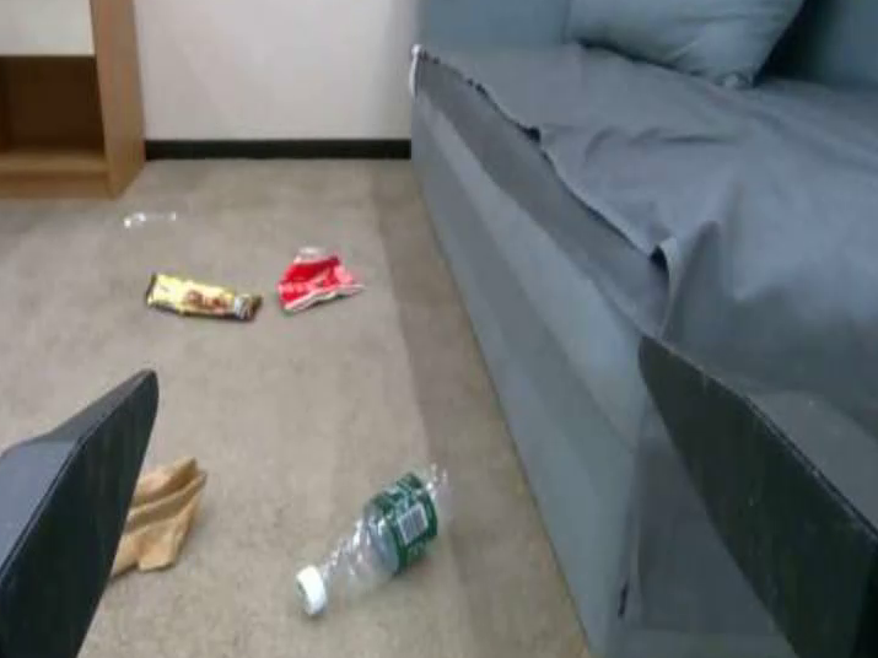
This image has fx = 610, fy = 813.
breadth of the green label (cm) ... 5.2
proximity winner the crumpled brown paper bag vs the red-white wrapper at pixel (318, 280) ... crumpled brown paper bag
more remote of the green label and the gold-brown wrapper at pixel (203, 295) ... gold-brown wrapper
